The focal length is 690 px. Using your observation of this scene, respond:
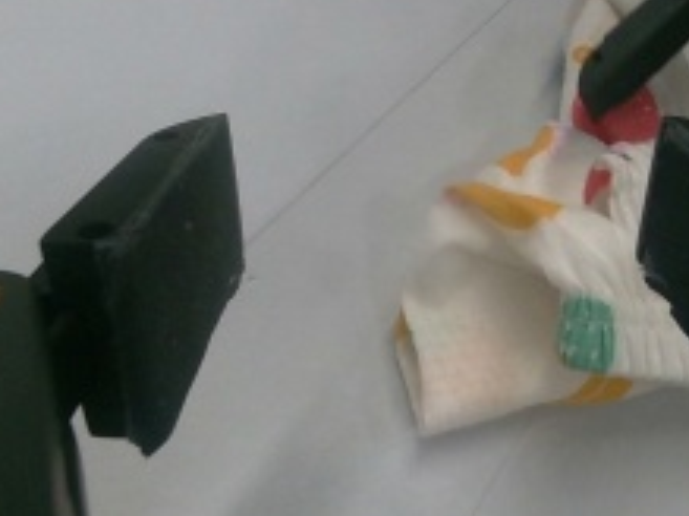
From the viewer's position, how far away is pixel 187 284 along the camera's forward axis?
9.3 centimetres

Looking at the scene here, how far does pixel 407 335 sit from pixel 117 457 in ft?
0.261

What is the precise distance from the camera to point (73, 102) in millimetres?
214

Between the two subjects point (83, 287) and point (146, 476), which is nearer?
point (83, 287)

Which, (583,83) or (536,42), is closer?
(583,83)

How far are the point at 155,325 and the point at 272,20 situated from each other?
189 mm

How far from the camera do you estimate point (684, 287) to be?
99mm

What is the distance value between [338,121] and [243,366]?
0.092m

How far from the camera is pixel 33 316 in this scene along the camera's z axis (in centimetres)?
7.3

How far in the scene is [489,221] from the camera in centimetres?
17.7

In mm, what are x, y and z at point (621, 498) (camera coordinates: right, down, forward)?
(74, 64, 180)

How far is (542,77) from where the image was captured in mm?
259

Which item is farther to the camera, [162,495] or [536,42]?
[536,42]

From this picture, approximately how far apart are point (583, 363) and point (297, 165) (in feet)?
0.357

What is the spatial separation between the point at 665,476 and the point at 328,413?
95 millimetres

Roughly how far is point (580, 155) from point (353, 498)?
11.7 centimetres

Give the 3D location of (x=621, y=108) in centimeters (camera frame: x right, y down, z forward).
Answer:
(8.4, -4.5, 19.9)

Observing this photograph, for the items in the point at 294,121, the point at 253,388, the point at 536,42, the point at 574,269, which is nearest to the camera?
the point at 574,269

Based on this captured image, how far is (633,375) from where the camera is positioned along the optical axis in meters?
0.153

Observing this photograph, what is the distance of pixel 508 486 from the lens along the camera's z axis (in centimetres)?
17.6

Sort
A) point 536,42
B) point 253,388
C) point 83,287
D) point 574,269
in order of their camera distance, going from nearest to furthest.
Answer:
point 83,287 < point 574,269 < point 253,388 < point 536,42

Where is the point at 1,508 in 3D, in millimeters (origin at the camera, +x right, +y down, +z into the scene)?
(-25, 18, 52)

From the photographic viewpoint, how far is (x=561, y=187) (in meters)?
0.197
